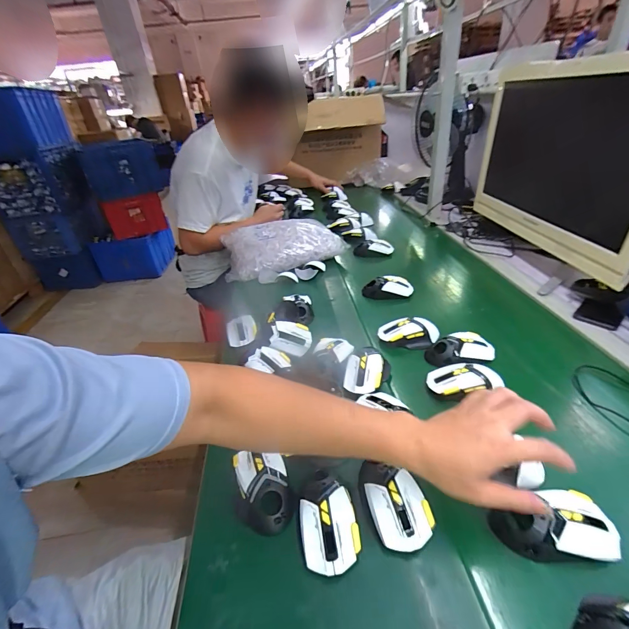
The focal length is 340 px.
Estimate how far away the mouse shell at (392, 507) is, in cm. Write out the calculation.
Edge pixels: (380, 463), (411, 553)
Actual size ≈ 11.1 cm
Size in the image = √((411 − 380)² + (553 − 463)²) = 95 px
Depth = focal length × actual size ÷ size in the image = 340 × 11.1 ÷ 95 = 39.7 cm
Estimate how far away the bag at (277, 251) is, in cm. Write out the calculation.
Edge pixels: (228, 271), (347, 247)
Actual size ≈ 37.2 cm
Size in the image = √((347 − 228)² + (271 − 247)²) = 121 px
Depth = focal length × actual size ÷ size in the image = 340 × 37.2 ÷ 121 = 104.5 cm
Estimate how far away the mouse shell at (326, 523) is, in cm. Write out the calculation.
Edge pixels: (322, 470), (335, 576)
Actual size ≈ 12.2 cm
Size in the image = √((335 − 322)² + (576 − 470)²) = 107 px
Depth = focal length × actual size ÷ size in the image = 340 × 12.2 ÷ 107 = 38.8 cm
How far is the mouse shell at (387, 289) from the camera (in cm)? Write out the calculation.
Edge pixels: (362, 288), (414, 288)
Actual size ≈ 12.5 cm
Size in the image = 414 − 362 = 52 px
Depth = focal length × actual size ÷ size in the image = 340 × 12.5 ÷ 52 = 81.7 cm
